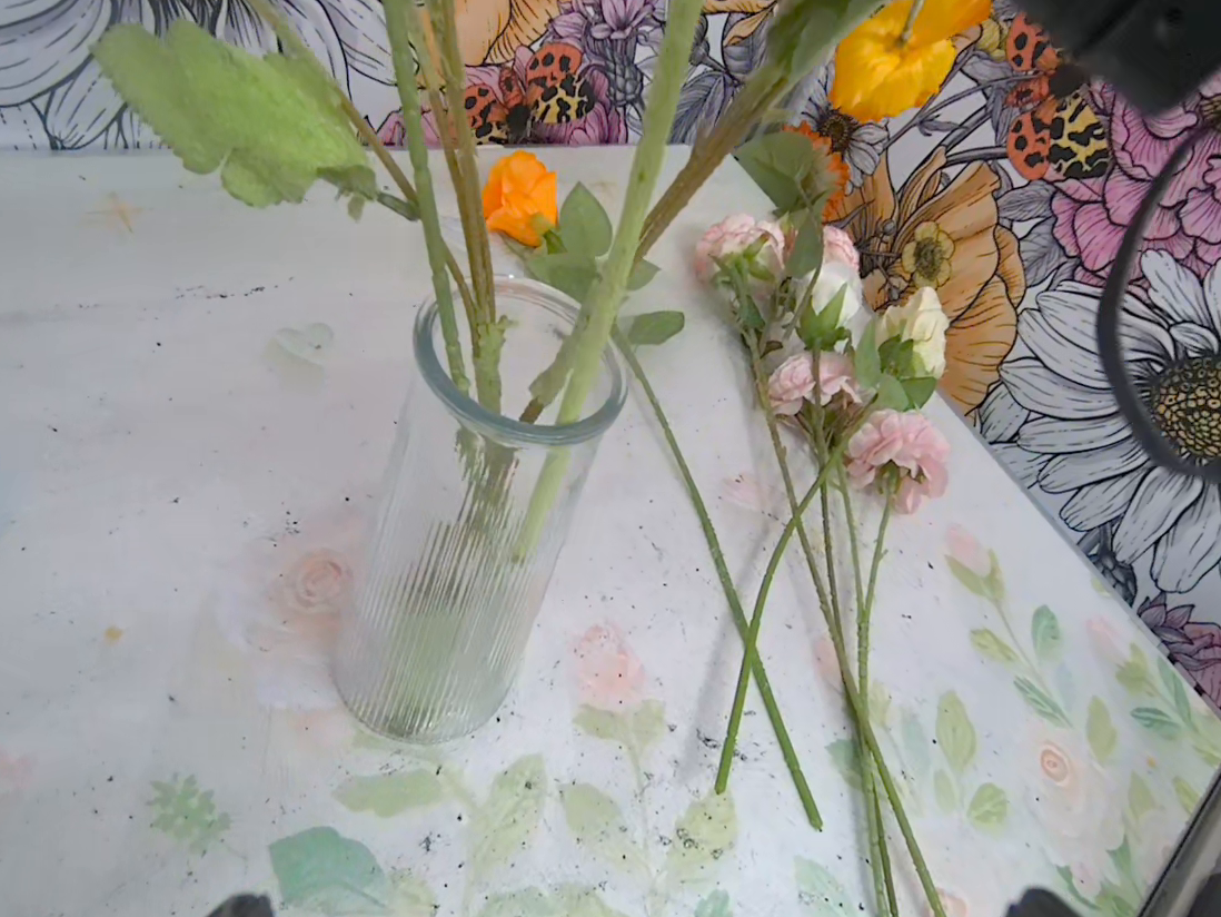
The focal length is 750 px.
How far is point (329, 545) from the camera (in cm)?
39.0
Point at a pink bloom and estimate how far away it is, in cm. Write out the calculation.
Pixel: (896, 442)
Edge pixels: (859, 430), (946, 486)
Span in pixels = sqrt((946 - 859)**2 + (486 - 430)**2) = 103 px
True span ~ 7.5 cm
Distance from the camera = focal length * true span / span in pixels = 750 * 7.5 / 103 = 54.6 cm
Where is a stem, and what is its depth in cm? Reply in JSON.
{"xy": [725, 581], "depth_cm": 47.7}
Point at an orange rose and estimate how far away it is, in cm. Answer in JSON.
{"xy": [518, 187], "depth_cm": 55.4}
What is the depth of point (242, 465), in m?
0.396
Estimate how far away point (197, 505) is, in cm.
37.5
